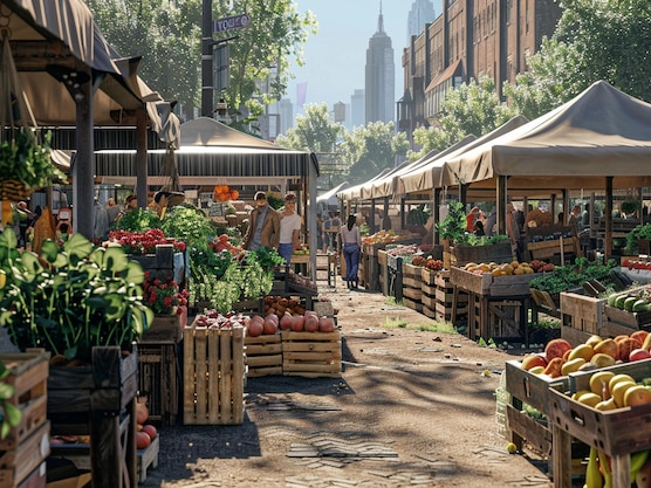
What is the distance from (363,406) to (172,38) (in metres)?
40.6

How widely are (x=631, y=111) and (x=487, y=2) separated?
206 ft

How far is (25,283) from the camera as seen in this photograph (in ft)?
15.6

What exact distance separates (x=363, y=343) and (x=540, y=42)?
52255 millimetres

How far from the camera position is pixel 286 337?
10866mm

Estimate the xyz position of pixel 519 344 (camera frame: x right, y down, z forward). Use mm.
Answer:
(2690, 1398, 13724)

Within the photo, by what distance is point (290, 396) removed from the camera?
985 centimetres

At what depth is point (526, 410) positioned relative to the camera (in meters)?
7.45

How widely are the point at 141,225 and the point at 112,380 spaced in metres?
5.19

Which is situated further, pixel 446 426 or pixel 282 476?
pixel 446 426

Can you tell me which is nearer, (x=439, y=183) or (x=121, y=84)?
(x=121, y=84)

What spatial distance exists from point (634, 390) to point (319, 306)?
22.5 feet

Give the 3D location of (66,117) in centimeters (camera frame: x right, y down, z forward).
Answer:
(-312, -152, 1196)

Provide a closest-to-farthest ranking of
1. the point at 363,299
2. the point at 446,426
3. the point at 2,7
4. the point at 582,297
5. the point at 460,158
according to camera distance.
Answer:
the point at 2,7, the point at 446,426, the point at 582,297, the point at 460,158, the point at 363,299

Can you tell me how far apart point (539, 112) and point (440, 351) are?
122 feet

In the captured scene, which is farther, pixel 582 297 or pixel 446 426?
pixel 582 297

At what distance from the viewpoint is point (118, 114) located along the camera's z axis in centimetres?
1176

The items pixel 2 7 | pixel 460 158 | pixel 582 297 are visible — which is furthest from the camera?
pixel 460 158

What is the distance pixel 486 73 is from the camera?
75659 mm

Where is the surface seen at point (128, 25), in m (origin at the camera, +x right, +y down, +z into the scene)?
(-9.44, -10.48, 47.56)

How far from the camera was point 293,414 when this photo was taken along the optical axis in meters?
8.96

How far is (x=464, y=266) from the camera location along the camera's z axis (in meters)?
15.3

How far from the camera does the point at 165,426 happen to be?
8542mm
